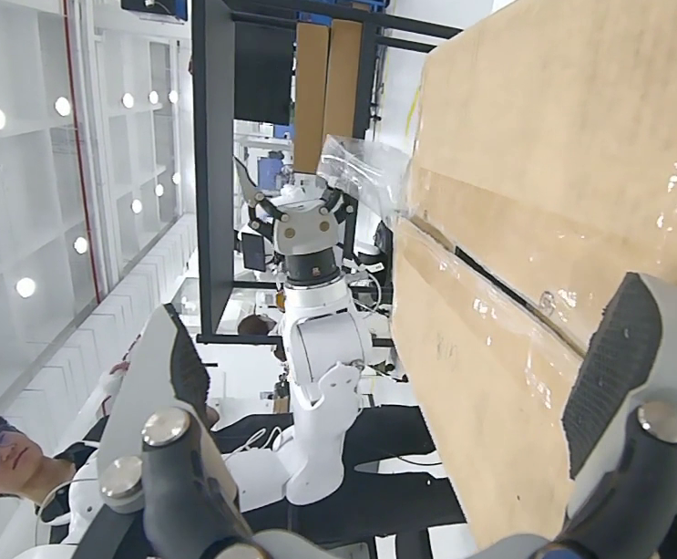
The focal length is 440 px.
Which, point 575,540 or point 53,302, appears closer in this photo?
point 575,540

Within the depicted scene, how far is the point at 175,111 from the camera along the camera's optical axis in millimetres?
5618

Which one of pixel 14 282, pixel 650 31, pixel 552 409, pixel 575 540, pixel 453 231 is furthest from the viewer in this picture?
pixel 14 282

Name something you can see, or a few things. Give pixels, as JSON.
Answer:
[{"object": "tape", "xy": [353, 161]}]

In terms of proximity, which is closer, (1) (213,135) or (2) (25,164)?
(1) (213,135)

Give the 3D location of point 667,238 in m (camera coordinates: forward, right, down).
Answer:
(0.094, 0.078, -0.009)

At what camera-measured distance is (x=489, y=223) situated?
202 millimetres

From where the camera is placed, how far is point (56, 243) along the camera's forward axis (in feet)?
16.788

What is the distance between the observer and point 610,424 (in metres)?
0.073

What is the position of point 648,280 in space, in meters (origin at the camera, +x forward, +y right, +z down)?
(0.085, 0.065, 0.001)

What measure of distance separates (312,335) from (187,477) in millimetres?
462

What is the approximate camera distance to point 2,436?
1.238 m

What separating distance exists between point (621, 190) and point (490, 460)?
0.142m

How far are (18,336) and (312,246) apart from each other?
508.8 cm

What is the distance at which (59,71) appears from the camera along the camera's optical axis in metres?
4.962

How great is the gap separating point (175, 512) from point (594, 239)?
12.1cm

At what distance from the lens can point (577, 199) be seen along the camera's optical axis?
0.132m

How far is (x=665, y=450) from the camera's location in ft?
0.208
